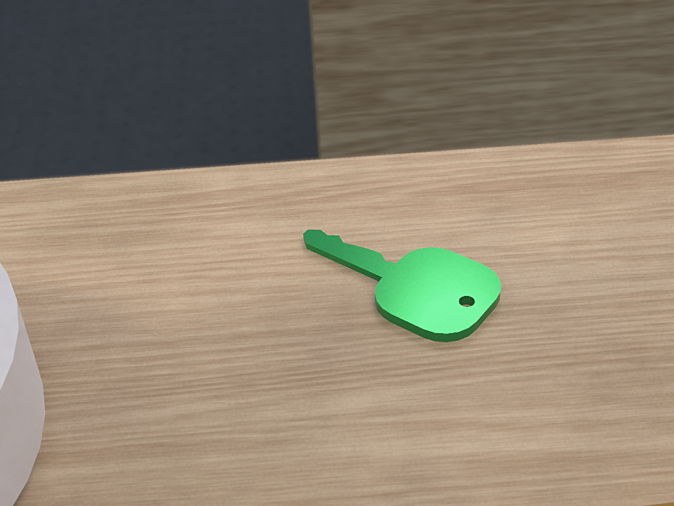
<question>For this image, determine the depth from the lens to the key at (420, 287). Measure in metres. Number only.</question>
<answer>0.29</answer>
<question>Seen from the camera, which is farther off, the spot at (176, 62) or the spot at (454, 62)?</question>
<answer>spot at (176, 62)</answer>
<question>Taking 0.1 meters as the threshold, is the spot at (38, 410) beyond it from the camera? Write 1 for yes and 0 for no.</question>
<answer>1</answer>
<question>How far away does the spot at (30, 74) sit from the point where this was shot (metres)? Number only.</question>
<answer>2.05</answer>
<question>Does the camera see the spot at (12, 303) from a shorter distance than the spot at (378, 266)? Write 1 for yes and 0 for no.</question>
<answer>1</answer>
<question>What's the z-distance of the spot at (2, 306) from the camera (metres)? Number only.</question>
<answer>0.25</answer>
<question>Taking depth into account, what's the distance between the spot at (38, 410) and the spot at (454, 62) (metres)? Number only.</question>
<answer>1.07</answer>
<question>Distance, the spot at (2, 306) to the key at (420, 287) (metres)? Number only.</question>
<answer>0.10</answer>
